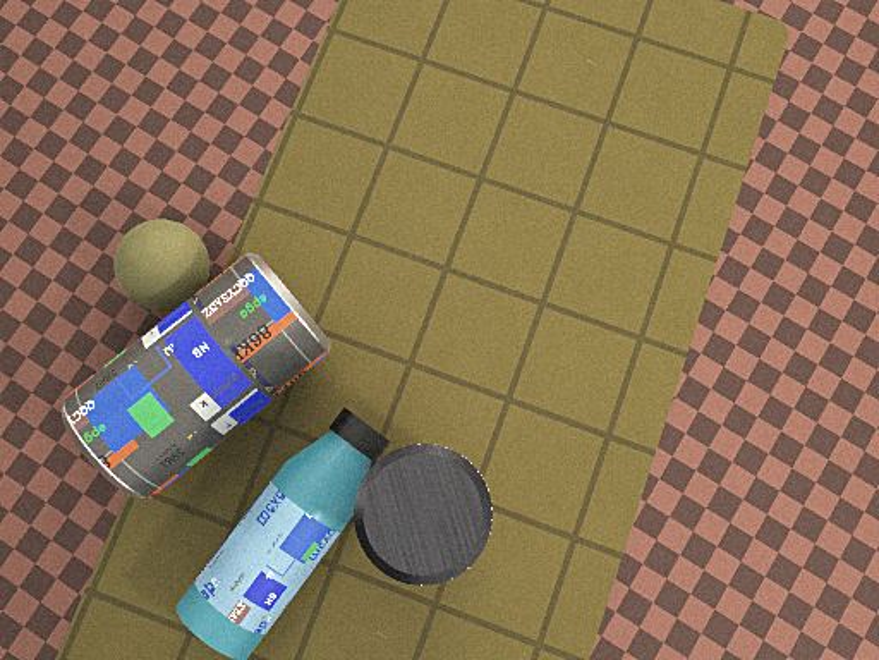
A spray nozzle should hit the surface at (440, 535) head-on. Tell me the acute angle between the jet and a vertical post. 0°
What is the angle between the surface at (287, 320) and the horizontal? 27°
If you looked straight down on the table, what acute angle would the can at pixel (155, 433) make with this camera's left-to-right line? 40°
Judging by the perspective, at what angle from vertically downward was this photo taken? 11°
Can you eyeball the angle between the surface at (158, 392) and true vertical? 83°
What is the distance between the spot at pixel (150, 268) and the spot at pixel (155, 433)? 9 cm
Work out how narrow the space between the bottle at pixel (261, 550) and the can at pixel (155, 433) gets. 3 cm
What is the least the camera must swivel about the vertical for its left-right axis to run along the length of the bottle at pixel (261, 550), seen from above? 54°
